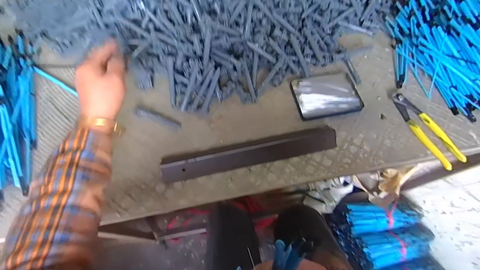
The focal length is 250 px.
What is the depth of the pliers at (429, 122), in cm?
47.2
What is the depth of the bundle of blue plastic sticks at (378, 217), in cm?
96.9
